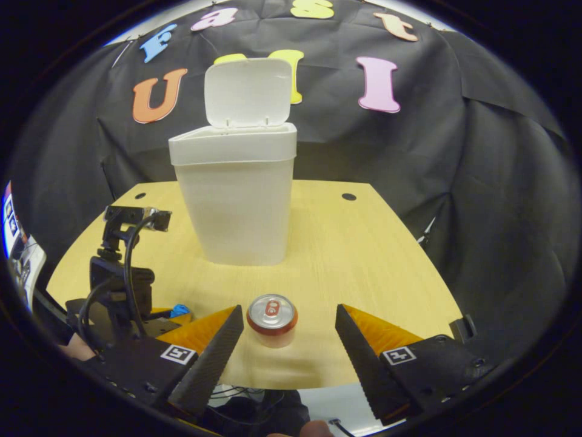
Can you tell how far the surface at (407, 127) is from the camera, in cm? 60.2 cm
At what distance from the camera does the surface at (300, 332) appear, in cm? 25.9 cm
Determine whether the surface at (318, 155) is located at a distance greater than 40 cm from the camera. yes
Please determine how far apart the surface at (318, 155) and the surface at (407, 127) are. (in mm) 389 mm
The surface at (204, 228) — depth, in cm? 33.0 cm
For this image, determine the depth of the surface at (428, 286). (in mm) 323 mm
